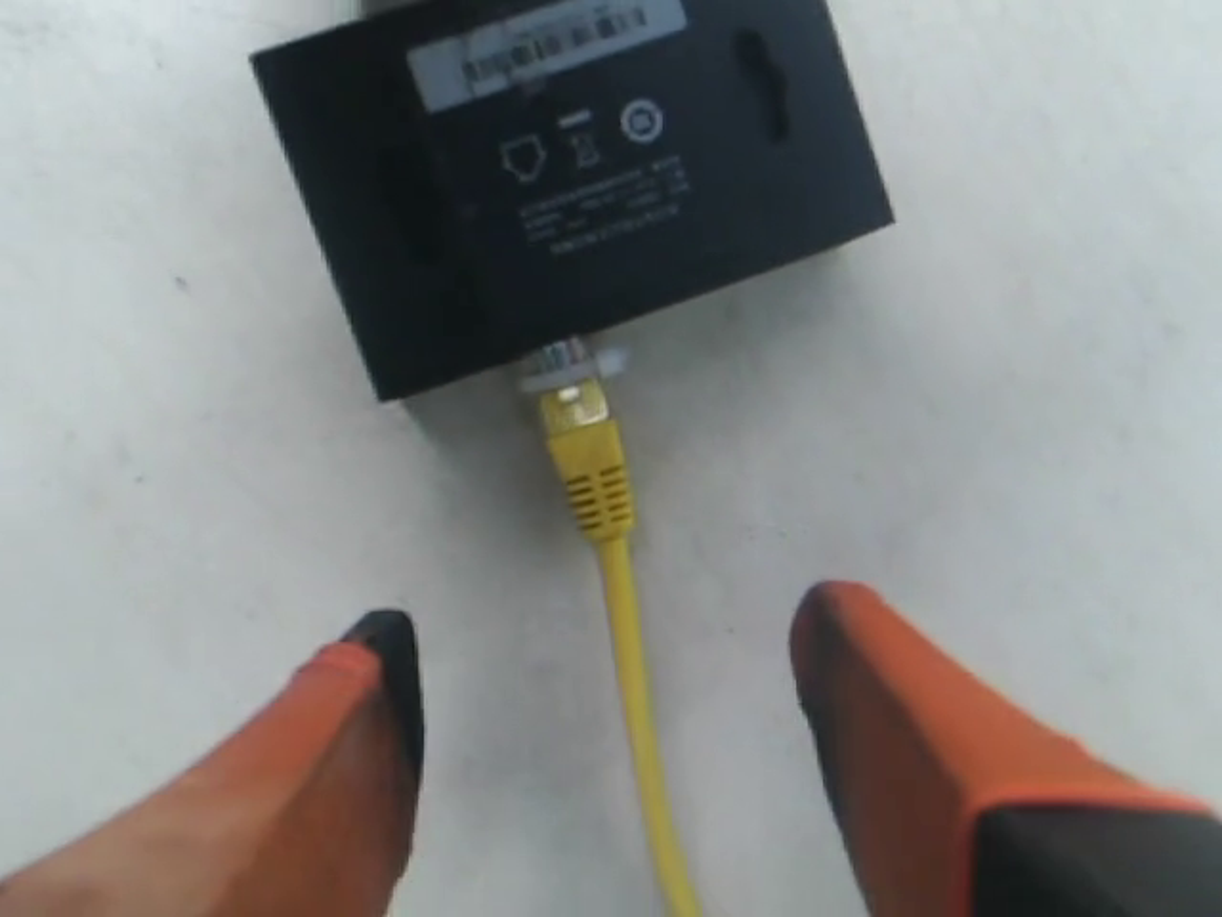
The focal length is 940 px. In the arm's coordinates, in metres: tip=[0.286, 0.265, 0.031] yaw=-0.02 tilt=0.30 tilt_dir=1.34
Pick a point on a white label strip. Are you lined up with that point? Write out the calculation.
White label strip: at (562, 37)
Spot straight below the gripper: (595, 594)
Error right in the picture ≈ -0.008 m
Error up in the picture ≈ 0.089 m
Picture right, in the arm's axes = (cos(yaw), sin(yaw)) = (cos(-0.02), sin(-0.02)) = (1.000, -0.020)
Picture up, in the arm's axes = (-sin(yaw), cos(yaw)) = (0.020, 1.000)
Move = error right * picture right + error up * picture up = -0.008 * (1.000, -0.020) + 0.089 * (0.020, 1.000) = (-0.006, 0.089) m
New position = tip + move = (0.286, 0.265) + (-0.006, 0.089) = (0.280, 0.354) m
Distance to move = sqrt((-0.006)^2 + 0.089^2) = 0.089 m
Lined up (within 0.02 m)? 0.089 >= 0.02, so no
